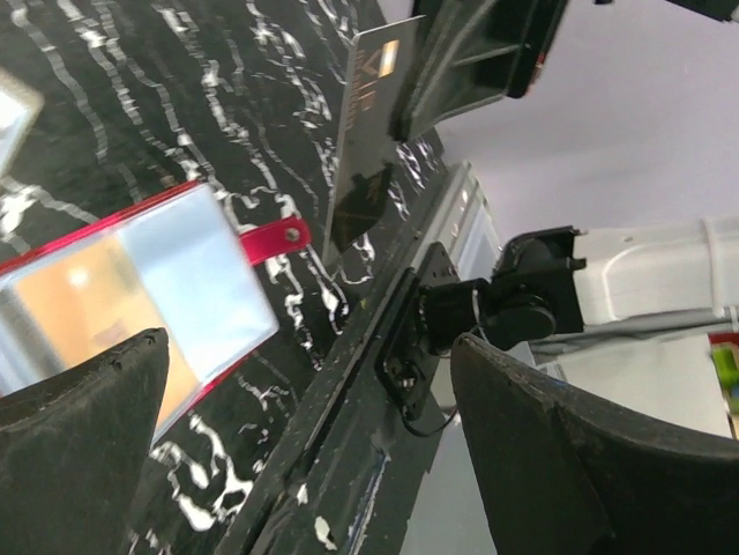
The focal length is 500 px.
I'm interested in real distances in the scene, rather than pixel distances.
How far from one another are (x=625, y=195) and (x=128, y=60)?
597 mm

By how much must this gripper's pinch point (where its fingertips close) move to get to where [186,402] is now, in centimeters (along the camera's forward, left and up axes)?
(9.0, 7.2, -4.3)

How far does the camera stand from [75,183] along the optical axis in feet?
0.74

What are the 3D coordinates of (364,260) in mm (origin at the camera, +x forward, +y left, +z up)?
(432, 6, 14)

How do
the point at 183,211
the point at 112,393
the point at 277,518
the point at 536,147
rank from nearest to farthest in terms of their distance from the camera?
1. the point at 112,393
2. the point at 183,211
3. the point at 277,518
4. the point at 536,147

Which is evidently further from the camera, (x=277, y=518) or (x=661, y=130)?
(x=661, y=130)

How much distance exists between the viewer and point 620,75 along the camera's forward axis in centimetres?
57.6

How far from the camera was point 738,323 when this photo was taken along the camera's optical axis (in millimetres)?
666

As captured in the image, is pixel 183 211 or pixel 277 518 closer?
pixel 183 211

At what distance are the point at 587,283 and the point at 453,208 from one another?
268 millimetres

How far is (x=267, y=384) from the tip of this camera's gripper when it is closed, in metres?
0.17

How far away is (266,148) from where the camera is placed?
351mm

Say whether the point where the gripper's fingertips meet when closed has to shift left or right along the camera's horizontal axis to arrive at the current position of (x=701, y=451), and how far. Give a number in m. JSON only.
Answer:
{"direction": "right", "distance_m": 0.057}

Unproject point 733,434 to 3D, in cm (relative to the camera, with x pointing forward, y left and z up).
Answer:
(254.4, -172.3, -74.6)

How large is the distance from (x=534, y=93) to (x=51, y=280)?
1.881 ft

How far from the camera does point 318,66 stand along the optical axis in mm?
434

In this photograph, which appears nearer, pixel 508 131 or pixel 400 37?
pixel 400 37

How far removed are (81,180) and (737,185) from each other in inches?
26.65

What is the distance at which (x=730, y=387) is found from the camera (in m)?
2.76

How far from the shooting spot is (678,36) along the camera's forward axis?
53.9cm

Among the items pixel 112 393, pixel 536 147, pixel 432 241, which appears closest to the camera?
pixel 112 393

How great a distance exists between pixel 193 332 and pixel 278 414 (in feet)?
0.29

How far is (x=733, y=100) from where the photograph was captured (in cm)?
56.1

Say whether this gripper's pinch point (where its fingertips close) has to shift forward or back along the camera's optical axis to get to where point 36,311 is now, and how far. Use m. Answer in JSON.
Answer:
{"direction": "forward", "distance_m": 0.035}

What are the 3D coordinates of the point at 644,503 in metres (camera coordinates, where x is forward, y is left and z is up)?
(0.066, -0.034, -0.028)

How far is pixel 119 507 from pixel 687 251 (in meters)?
0.38

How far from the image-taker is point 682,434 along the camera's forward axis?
0.259 feet
